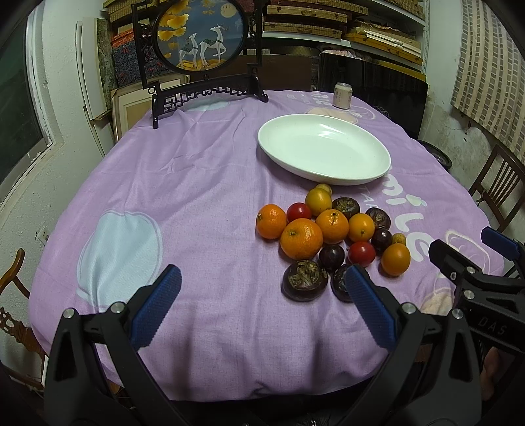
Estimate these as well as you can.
What would you say the width of the orange seen at (301, 238) is?
=> approximately 42 mm
Estimate the distance that separates the red tomato seen at (361, 253) and the orange seen at (301, 238).
=> approximately 69 mm
I want to know how far the orange seen at (301, 238) is from the camera.
=> approximately 196 mm
